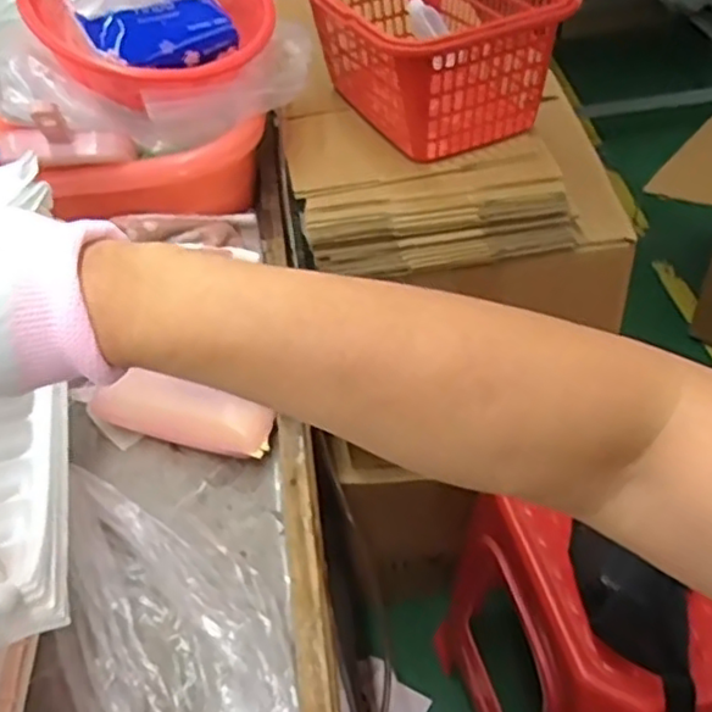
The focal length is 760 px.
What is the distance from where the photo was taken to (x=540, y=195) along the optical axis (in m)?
0.721

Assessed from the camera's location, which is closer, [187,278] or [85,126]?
[187,278]

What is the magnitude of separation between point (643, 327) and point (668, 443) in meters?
1.495

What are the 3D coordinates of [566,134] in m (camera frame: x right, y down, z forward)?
(0.256, -0.270, 0.920)

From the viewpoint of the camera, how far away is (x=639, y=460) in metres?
0.295

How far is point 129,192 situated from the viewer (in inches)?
27.99

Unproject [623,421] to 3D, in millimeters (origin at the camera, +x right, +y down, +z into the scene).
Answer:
(102, 25, 289)

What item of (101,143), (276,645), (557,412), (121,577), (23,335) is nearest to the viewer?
(23,335)

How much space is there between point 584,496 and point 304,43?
0.680 m

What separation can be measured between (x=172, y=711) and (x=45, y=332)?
316 mm

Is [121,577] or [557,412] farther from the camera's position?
[121,577]

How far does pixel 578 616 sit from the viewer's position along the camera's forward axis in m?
0.666

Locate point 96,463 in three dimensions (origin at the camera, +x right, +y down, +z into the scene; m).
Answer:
(-0.214, 0.089, 0.627)

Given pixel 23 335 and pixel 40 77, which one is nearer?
pixel 23 335

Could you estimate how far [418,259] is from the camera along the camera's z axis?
0.732 metres

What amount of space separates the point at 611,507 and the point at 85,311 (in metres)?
0.218

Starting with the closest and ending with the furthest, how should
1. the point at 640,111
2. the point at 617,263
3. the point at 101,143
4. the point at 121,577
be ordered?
the point at 121,577 → the point at 101,143 → the point at 617,263 → the point at 640,111

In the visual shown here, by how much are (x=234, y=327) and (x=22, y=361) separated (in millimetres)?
75

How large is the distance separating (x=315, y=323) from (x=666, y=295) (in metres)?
1.556

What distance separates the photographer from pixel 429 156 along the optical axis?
0.750 meters

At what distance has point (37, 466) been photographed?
0.420 m

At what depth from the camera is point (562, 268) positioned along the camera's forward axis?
29.58 inches

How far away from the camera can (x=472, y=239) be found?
72.9 centimetres
